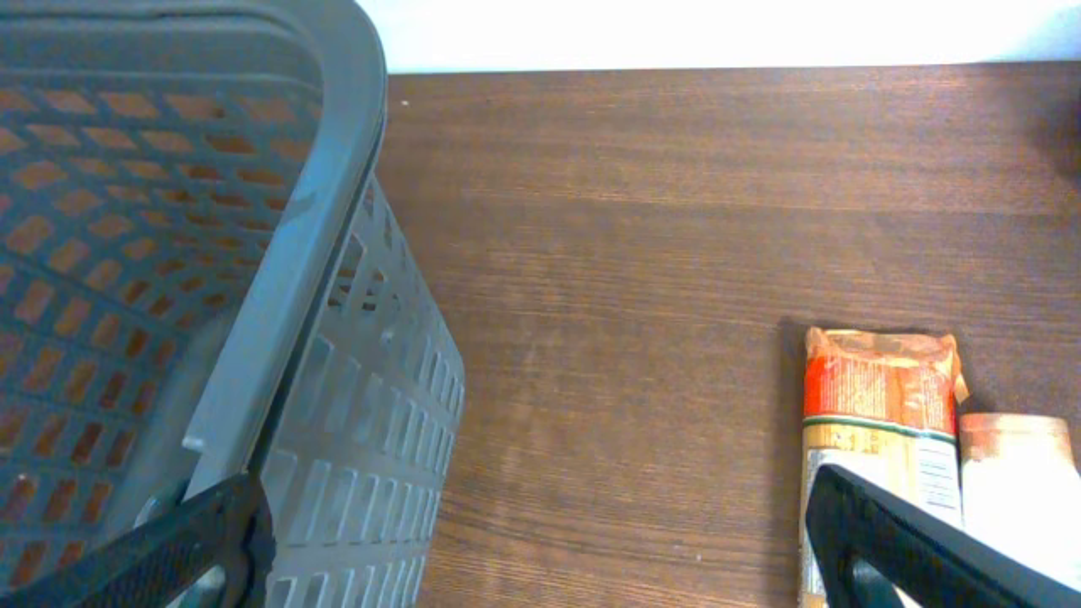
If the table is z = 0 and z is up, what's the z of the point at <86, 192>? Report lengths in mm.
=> Approximately 170 millimeters
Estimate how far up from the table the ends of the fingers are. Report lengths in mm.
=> Approximately 290 millimeters
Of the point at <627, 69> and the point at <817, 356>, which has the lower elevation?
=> The point at <627, 69>
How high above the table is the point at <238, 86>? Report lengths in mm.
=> Approximately 244 millimeters
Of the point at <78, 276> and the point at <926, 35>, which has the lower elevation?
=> The point at <926, 35>
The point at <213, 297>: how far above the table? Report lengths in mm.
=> Approximately 44 millimeters
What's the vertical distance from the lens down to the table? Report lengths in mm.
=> Approximately 389 millimeters
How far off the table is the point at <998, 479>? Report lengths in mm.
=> Approximately 34 millimeters
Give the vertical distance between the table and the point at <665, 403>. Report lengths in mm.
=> Approximately 0 millimeters
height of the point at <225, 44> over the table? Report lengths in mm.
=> Approximately 262 millimeters
